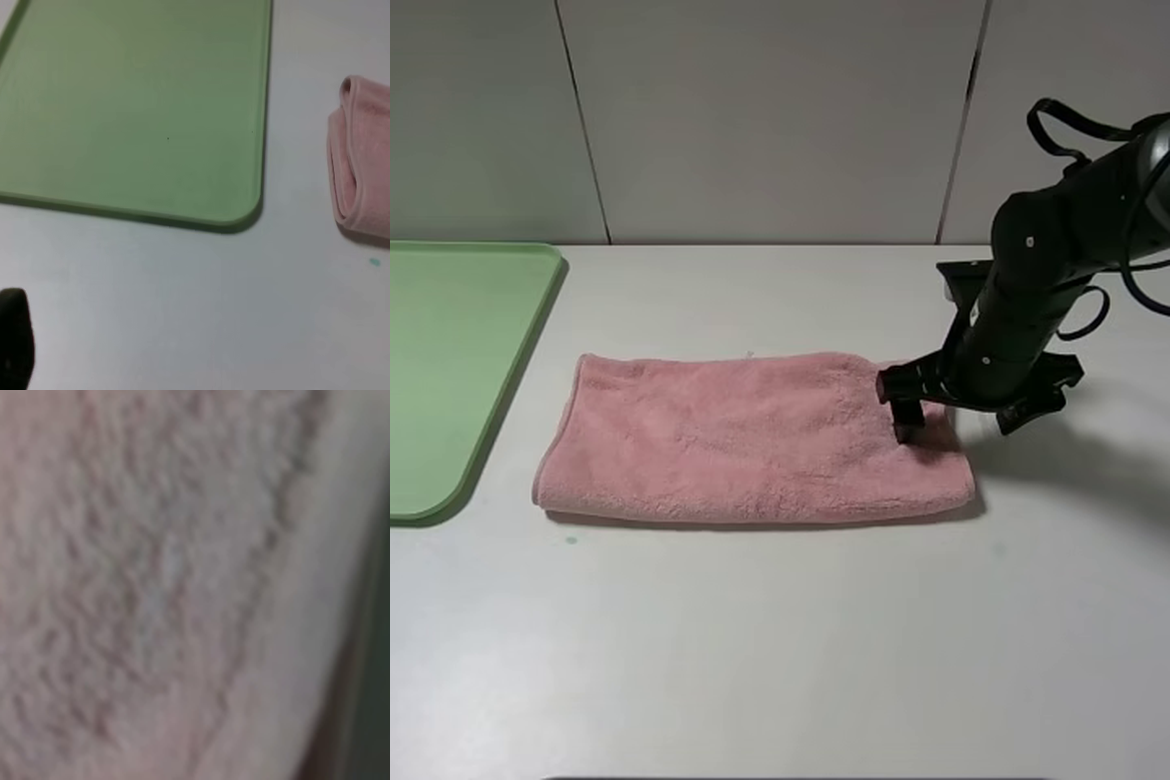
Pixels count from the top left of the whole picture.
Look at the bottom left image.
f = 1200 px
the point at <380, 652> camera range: 113 mm.
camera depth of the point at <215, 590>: 90 mm.
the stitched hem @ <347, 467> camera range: 85 mm.
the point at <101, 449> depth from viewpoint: 87 mm.
